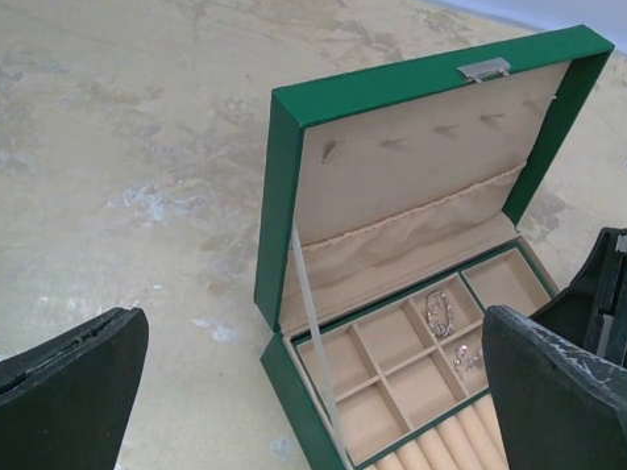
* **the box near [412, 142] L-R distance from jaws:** Right: 5.0 cm
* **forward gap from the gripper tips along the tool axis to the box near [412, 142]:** 18.2 cm
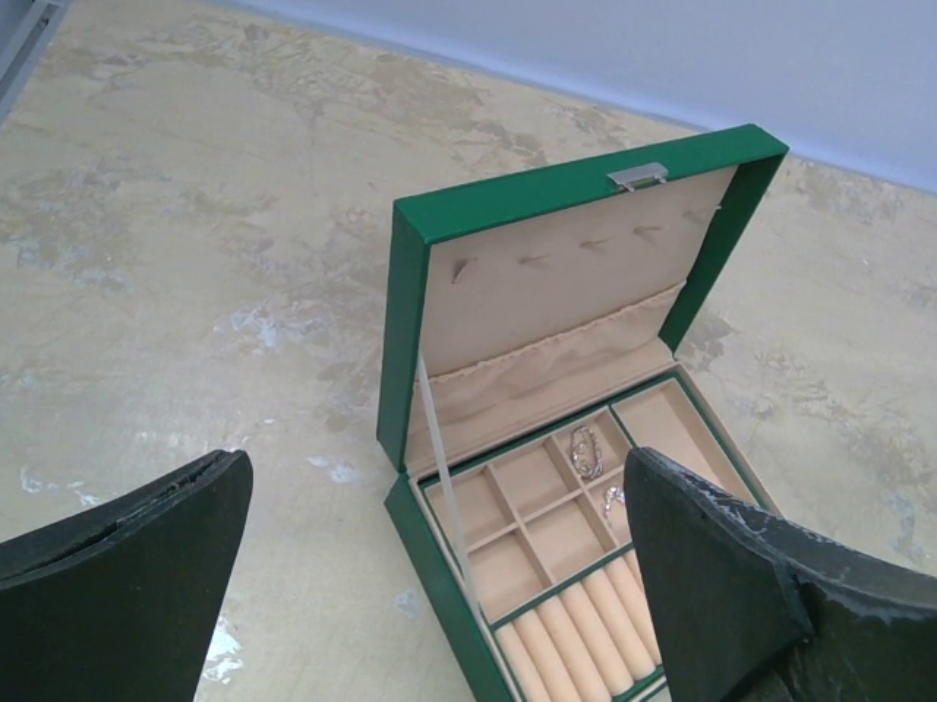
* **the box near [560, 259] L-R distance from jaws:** Right: 5.6 cm
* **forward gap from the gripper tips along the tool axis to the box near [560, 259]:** 17.9 cm
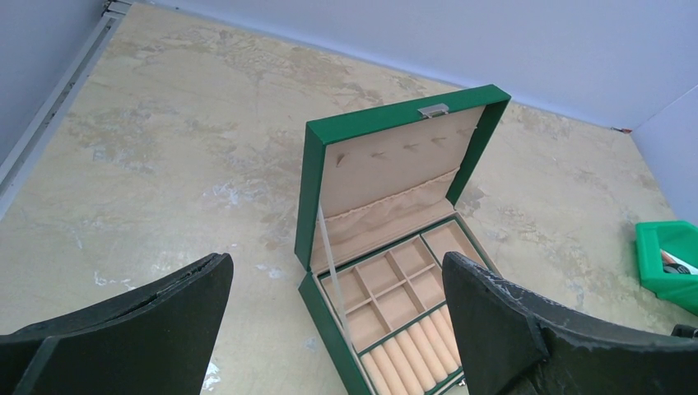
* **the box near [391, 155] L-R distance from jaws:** Right: 4.4 cm
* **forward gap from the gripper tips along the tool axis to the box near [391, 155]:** 18.7 cm
